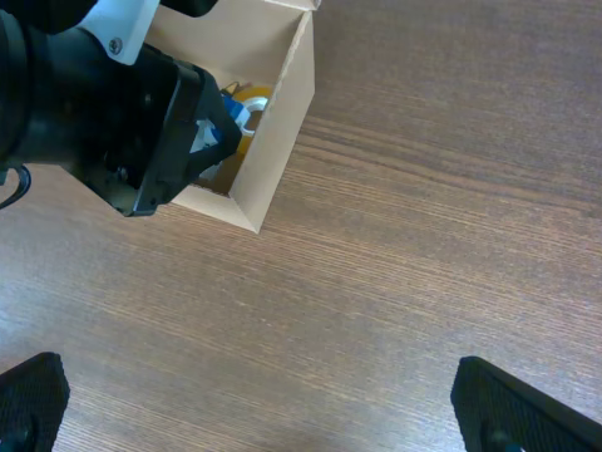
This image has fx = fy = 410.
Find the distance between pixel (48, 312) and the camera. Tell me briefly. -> 328 mm or so.
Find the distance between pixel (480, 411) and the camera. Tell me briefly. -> 88 mm or so.
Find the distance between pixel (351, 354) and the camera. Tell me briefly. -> 311 mm or so.
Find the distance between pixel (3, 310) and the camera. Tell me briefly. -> 331 mm or so.
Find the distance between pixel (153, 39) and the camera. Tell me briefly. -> 357 mm or so.
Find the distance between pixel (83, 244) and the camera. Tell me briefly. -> 339 mm or so.
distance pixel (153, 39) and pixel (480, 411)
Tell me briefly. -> Looks like 381 mm.
